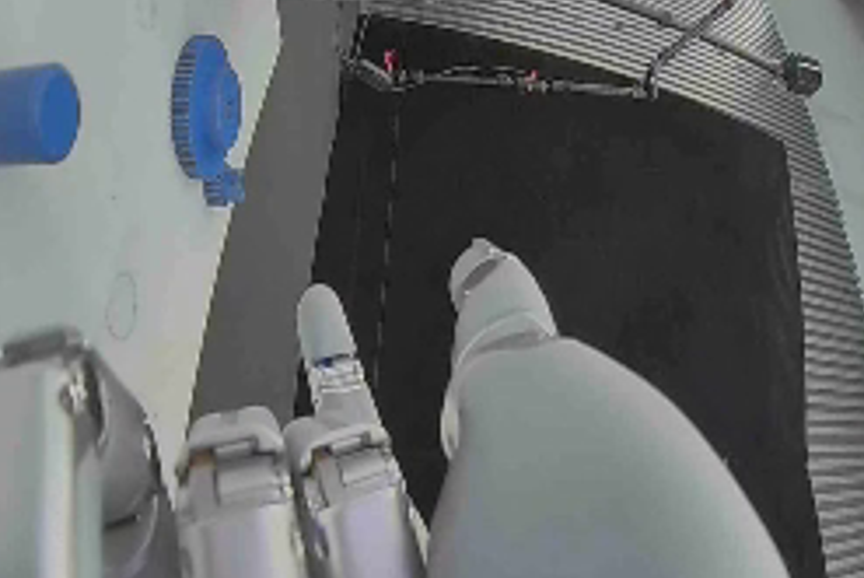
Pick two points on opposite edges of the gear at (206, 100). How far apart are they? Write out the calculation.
Physical size ≈ 6.6 cm
Edge pixels: (206, 36), (206, 190)
Apparent size = 190 - 36 = 154 px
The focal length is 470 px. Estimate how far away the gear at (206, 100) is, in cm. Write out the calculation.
Depth = focal length · physical size / apparent size = 470 · 6.6 / 154 = 20.1 cm
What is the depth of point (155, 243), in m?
0.190
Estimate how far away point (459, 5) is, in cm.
106.0
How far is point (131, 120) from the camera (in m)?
0.153
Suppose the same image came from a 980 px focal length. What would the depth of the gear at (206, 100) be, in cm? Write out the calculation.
Depth = focal length · physical size / apparent size = 980 · 6.6 / 154 = 42.0 cm
